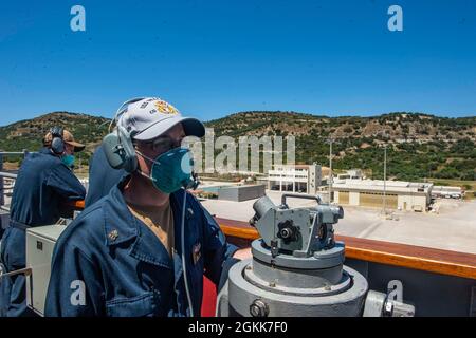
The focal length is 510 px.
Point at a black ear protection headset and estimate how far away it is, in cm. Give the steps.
Position in the image: (121, 143)
Edge pixels: (120, 168), (125, 101)
Apparent size = √((125 − 120)² + (168 − 101)²) = 67 px
True size ≈ 19.7 cm
Distance = focal length × true size ÷ apparent size = 510 × 19.7 ÷ 67 = 150.0 cm
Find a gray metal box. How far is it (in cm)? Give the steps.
Position in the image: (40, 263)
Edge pixels: (34, 311), (44, 226)
Apparent size = √((44 − 34)² + (311 − 226)²) = 86 px
True size ≈ 36.5 cm
Distance = focal length × true size ÷ apparent size = 510 × 36.5 ÷ 86 = 216.5 cm
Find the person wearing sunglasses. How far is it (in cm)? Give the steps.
Position in the image: (143, 228)
Edge pixels: (117, 315), (175, 108)
Apparent size = √((175 − 117)² + (315 − 108)²) = 215 px
True size ≈ 61.4 cm
Distance = focal length × true size ÷ apparent size = 510 × 61.4 ÷ 215 = 145.6 cm
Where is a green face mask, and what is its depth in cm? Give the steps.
Position in the image: (171, 170)
Edge pixels: (153, 185), (190, 156)
Apparent size = √((190 − 153)² + (185 − 156)²) = 47 px
True size ≈ 13.7 cm
Distance = focal length × true size ÷ apparent size = 510 × 13.7 ÷ 47 = 148.7 cm
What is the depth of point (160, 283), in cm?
141.6
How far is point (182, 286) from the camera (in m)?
1.446
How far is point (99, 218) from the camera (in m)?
1.370
